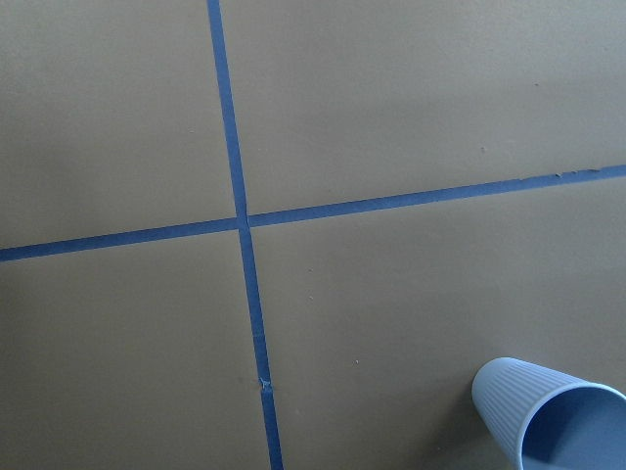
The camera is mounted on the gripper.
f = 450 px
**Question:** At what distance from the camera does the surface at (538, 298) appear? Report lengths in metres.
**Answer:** About 0.383 metres.

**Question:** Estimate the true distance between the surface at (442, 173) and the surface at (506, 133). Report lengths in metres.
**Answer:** About 0.064 metres apart.

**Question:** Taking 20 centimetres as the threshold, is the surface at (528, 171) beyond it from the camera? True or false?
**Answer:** true

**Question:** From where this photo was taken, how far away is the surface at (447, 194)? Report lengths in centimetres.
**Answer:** The surface at (447, 194) sits about 38.1 centimetres away.

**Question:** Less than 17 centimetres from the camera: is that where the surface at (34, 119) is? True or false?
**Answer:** false

